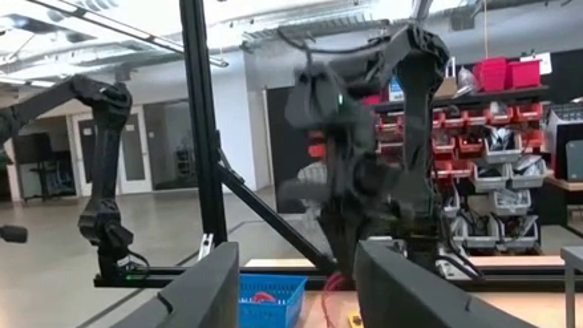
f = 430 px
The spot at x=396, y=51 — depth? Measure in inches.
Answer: Maybe 24.0 inches.
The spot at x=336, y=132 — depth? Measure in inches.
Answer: Maybe 19.8 inches.
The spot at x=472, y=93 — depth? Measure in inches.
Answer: Maybe 84.4 inches.
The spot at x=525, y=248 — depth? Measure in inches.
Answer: Maybe 83.8 inches.
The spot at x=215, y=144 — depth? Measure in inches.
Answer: Maybe 30.7 inches.
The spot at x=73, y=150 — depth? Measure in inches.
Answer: Maybe 187.2 inches.
